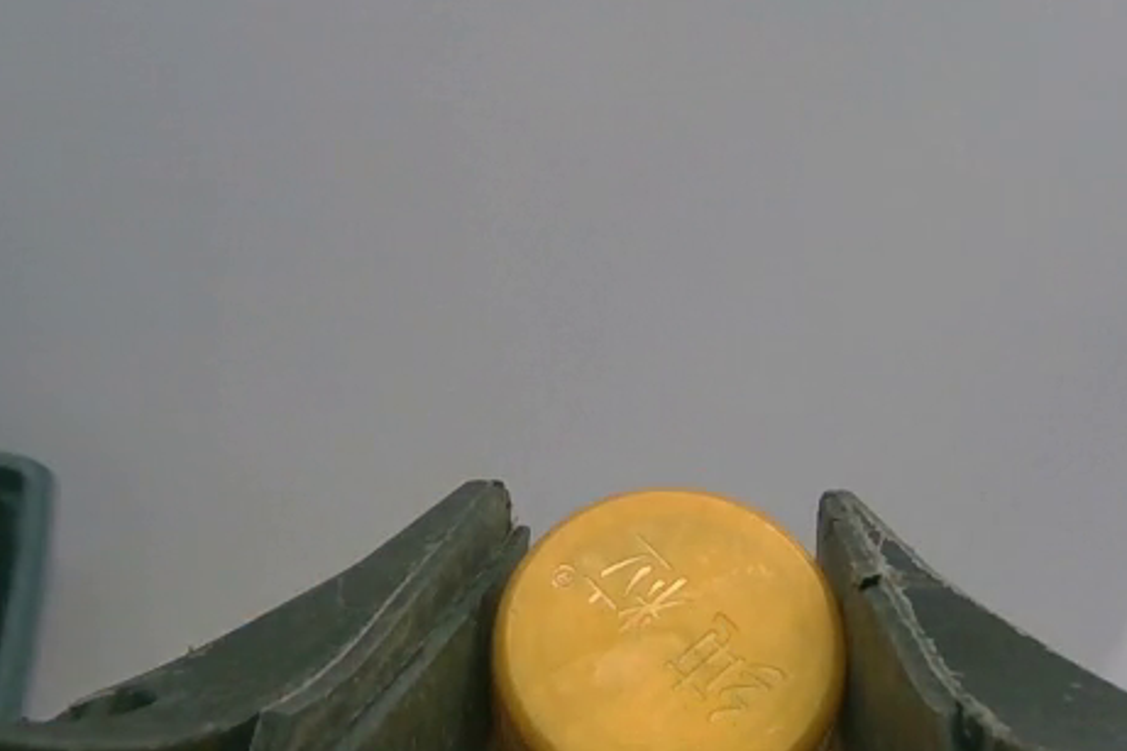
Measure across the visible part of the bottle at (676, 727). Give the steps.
Actual size ≈ 3.1 cm
Edge pixels: (500, 723), (830, 731)
Size in the image = √((830 - 500)² + (731 - 723)²) = 330 px
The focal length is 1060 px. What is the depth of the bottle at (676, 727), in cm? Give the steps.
Depth = focal length × actual size / size in the image = 1060 × 3.1 / 330 = 10.0 cm
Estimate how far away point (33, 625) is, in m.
0.39
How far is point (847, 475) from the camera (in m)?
0.77
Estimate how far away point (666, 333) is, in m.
0.65
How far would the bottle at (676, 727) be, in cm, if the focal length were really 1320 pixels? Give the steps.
Depth = focal length × actual size / size in the image = 1320 × 3.1 / 330 = 12.4 cm
